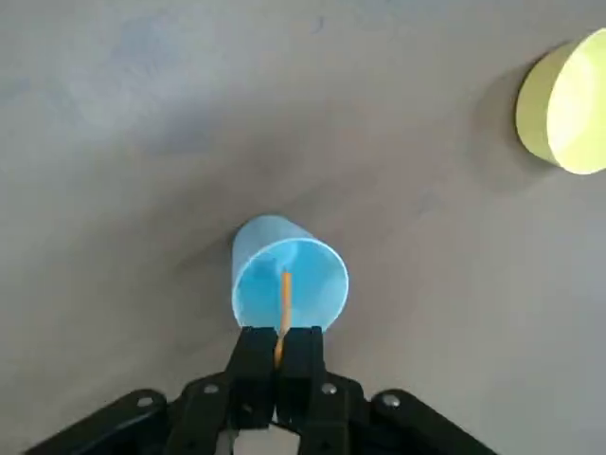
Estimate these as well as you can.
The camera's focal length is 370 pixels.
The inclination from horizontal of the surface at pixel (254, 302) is 80°.
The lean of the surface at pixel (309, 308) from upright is 4°.
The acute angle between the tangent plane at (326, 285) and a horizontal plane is 84°.
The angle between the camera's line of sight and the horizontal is 66°.
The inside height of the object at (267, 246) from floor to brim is 8 centimeters.
